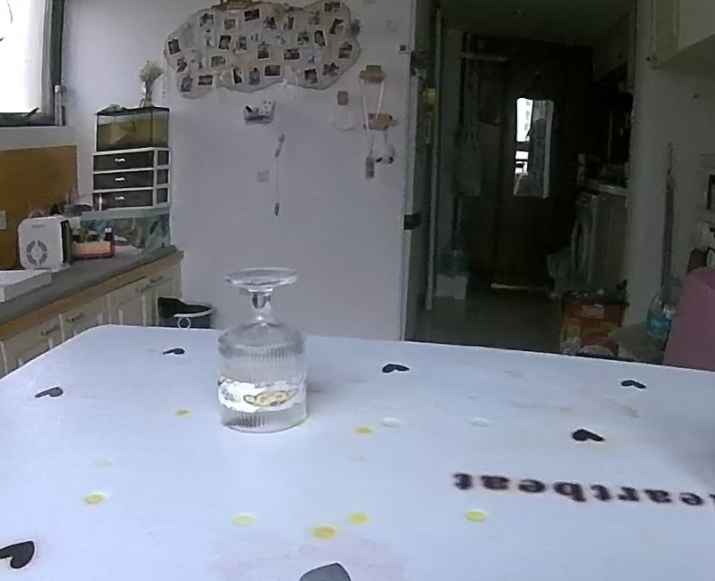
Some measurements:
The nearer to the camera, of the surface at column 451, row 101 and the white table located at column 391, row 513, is the white table located at column 391, row 513.
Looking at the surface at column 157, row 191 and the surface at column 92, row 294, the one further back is the surface at column 157, row 191.
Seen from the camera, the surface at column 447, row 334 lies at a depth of 3.54 metres.
